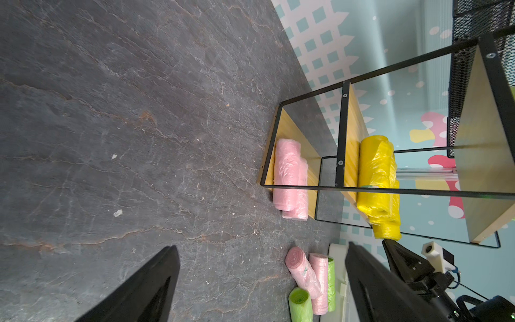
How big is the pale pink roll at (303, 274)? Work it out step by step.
Real span: about 13.9 cm
Opposite edges: (290, 249), (315, 298)
Span in pixels = sqrt((315 - 290)^2 + (298 - 249)^2) = 55 px
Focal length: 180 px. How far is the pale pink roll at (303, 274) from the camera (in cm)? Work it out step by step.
Depth = focal length * real span / span in pixels = 180 * 13.9 / 55 = 45.5 cm
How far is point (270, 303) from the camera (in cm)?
38.8
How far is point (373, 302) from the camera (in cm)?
6.9
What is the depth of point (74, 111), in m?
0.180
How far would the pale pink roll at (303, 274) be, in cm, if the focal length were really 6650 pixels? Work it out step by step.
Depth = focal length * real span / span in pixels = 6650 * 13.9 / 55 = 1680.6 cm
